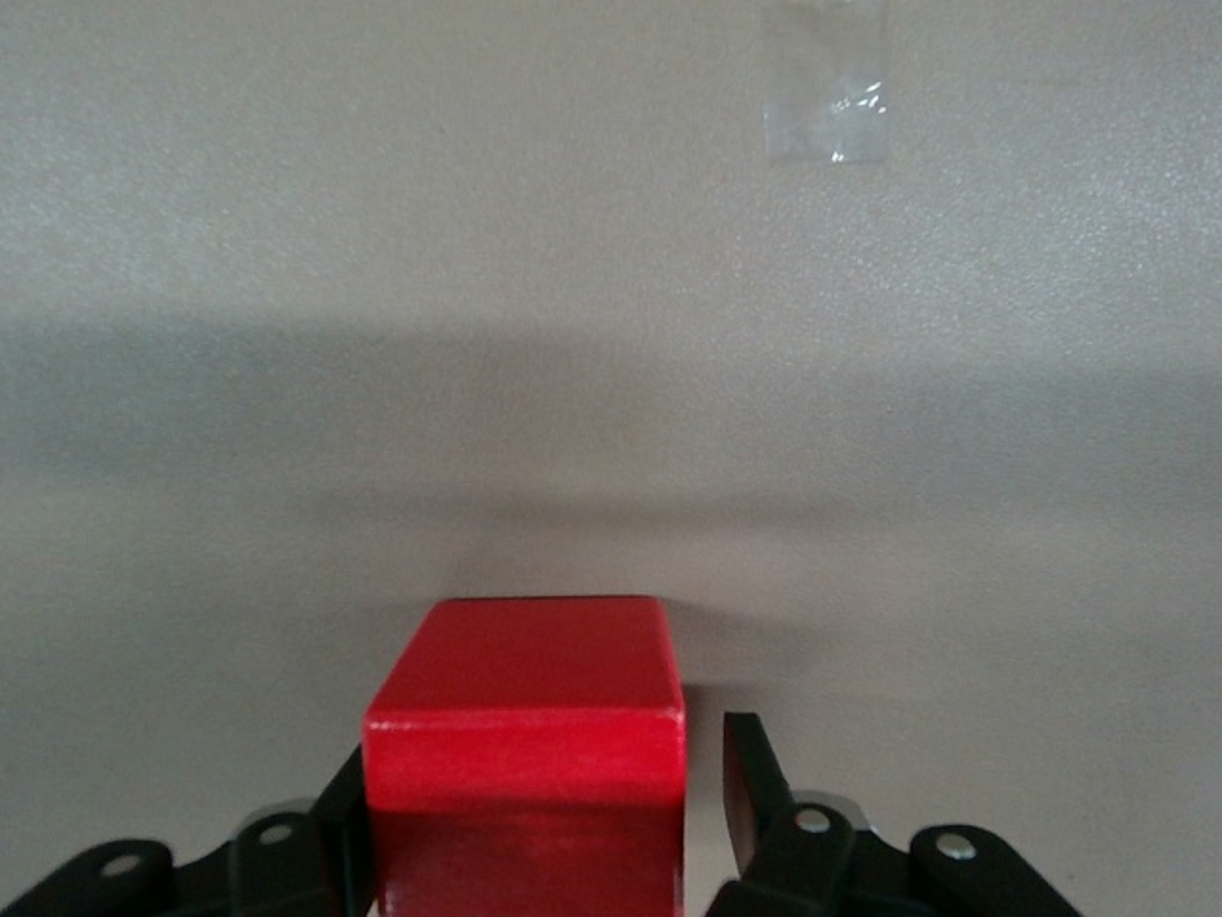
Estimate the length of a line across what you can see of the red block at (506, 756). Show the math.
True size ≈ 4.8 cm
Edge pixels: (365, 756), (684, 756)
Size in pixels = 684 - 365 = 319 px
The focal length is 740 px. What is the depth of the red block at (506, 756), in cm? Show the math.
Distance from the camera = focal length × true size / size in pixels = 740 × 4.8 / 319 = 11.1 cm
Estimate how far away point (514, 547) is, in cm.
15.5
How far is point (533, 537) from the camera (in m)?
0.15
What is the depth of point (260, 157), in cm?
14.0
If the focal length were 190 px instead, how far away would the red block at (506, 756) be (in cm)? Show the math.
Distance from the camera = focal length × true size / size in pixels = 190 × 4.8 / 319 = 2.9 cm
